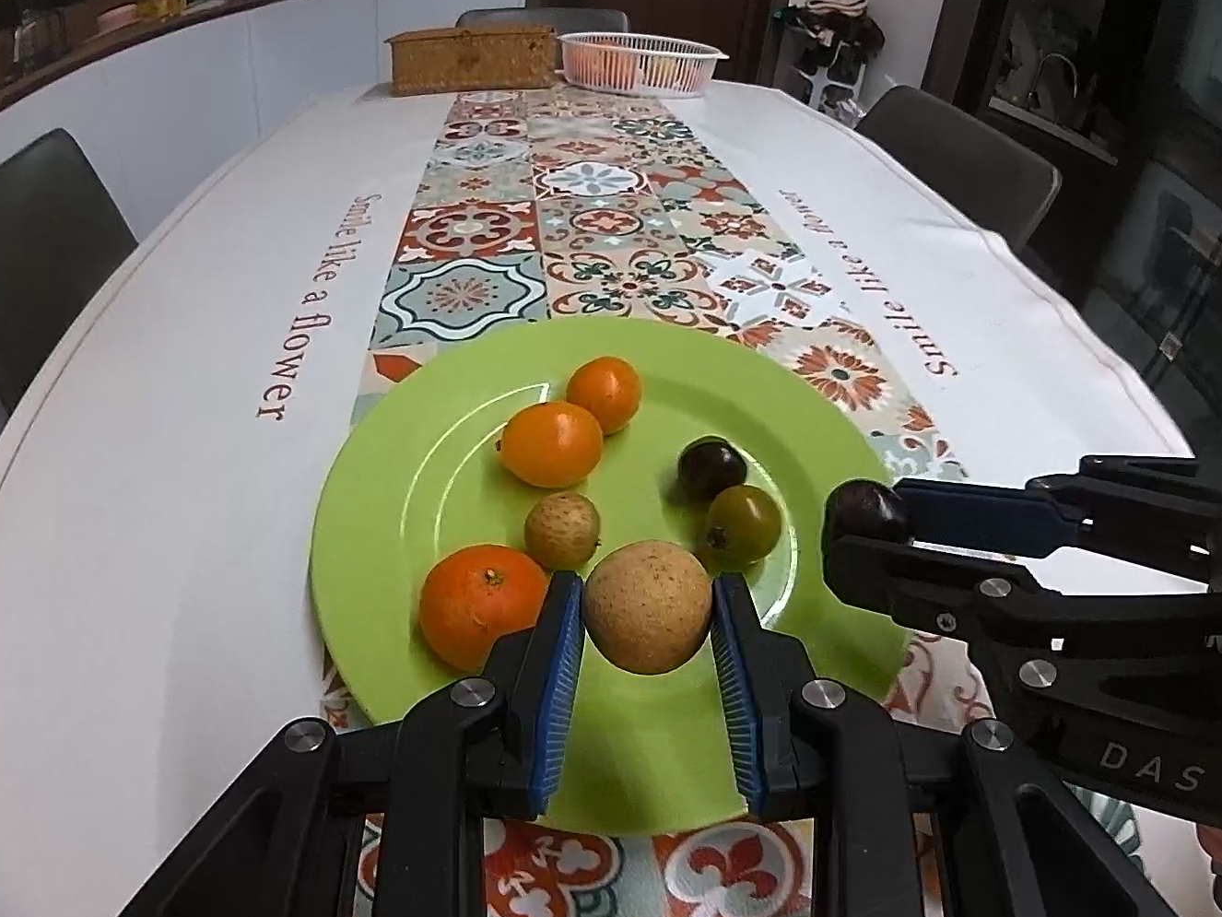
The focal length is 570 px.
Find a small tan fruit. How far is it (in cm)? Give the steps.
Position in the image: (562, 530)
Endpoints: (523, 532), (600, 532)
Apparent size = 600 - 523 = 77 px
True size ≈ 2.5 cm
Distance = focal length × true size / apparent size = 570 × 2.5 / 77 = 18.5 cm
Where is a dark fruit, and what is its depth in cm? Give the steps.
Position in the image: (711, 468)
Endpoints: (678, 484), (738, 451)
Apparent size = √((738 - 678)² + (484 - 451)²) = 68 px
True size ≈ 2.5 cm
Distance = focal length × true size / apparent size = 570 × 2.5 / 68 = 21.0 cm
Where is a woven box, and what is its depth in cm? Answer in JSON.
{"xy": [472, 60], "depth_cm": 67.0}
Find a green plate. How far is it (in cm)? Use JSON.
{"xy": [378, 556], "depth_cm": 17.3}
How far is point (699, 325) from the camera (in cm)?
31.2
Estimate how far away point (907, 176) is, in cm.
61.6
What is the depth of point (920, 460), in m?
0.259
